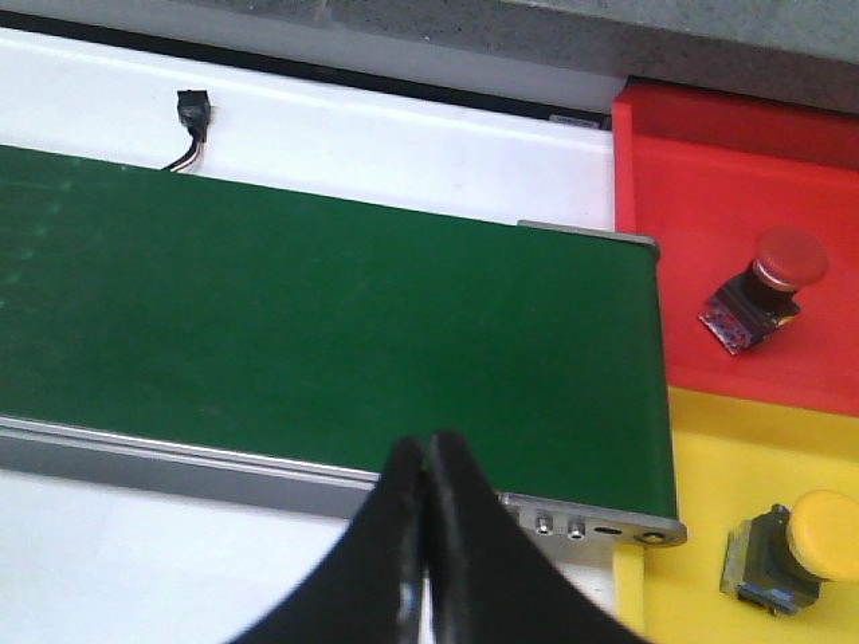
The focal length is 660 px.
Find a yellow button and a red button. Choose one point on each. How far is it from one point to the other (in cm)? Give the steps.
Yellow button: pixel (804, 544), depth ≈ 27.3 cm
Red button: pixel (764, 287), depth ≈ 36.5 cm
Difference across the image ≈ 11.2 cm
Depth difference = 36.5 - 27.3 = 9.2 cm
Total distance = sqrt(difference across the image^2 + depth difference^2) = sqrt(11.2^2 + 9.2^2) = 14.5 cm
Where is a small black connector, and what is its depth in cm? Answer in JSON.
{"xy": [192, 113], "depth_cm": 46.7}
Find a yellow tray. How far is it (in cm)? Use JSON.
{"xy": [712, 458], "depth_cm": 36.6}
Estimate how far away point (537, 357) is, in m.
0.315
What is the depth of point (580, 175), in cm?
48.3
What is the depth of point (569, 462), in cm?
28.7
